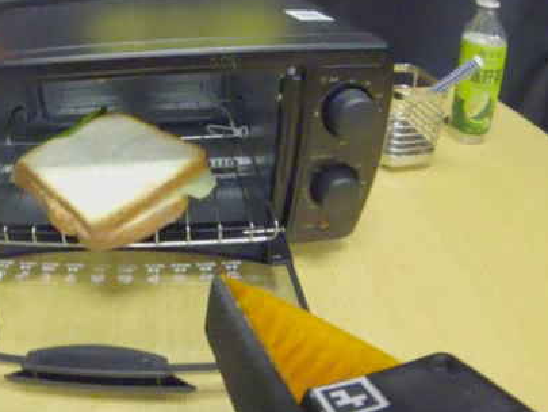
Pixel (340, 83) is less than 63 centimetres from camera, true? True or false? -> True.
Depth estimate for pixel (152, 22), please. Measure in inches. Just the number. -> 11.9
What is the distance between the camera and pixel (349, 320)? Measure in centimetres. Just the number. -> 31.4
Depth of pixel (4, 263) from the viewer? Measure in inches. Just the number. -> 12.5
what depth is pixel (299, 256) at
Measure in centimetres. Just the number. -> 36.9
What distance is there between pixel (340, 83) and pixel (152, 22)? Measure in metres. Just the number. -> 0.155
